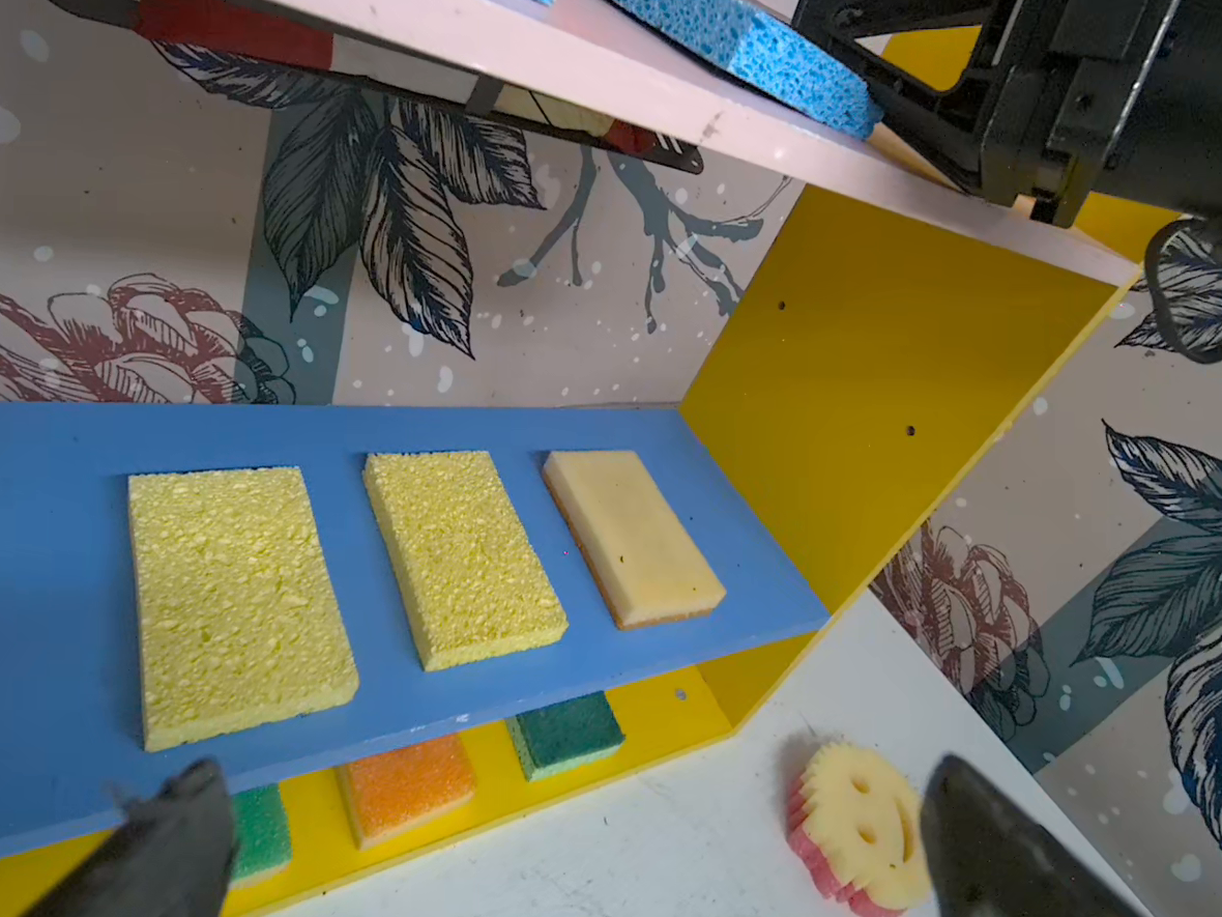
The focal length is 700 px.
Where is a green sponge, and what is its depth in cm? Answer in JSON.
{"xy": [566, 737], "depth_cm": 45.8}
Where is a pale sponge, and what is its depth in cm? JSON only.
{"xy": [249, 659], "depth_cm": 27.9}
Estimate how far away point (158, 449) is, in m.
0.356
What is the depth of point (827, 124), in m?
0.216
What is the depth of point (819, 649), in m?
0.670
